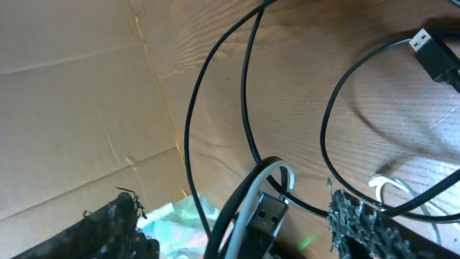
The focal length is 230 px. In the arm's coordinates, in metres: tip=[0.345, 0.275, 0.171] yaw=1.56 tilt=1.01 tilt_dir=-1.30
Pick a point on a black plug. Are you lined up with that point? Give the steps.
Black plug: at (436, 57)
Where the gripper would land if lowered straight down: (429, 95)
Gap right in the image ≈ -0.007 m (measured in the arm's xy plane; from this camera angle, the point appears right of the landing spot)
Gap up in the image ≈ 0.026 m
Image right, in the arm's axes = (cos(yaw), sin(yaw)) = (cos(1.56), sin(1.56)) = (0.011, 1.000)
Image up, in the arm's axes = (-sin(yaw), cos(yaw)) = (-1.000, 0.011)
Move = gap right * image right + gap up * image up = -0.007 * (0.011, 1.000) + 0.026 * (-1.000, 0.011) = (-0.026, -0.007) m
Goal = tip + move = (0.345, 0.275) + (-0.026, -0.007) = (0.319, 0.268) m
Length of the move = sqrt((-0.026)^2 + (-0.007)^2) = 0.027 m
Lined up (within 0.02 m)? 0.027 >= 0.02, so no
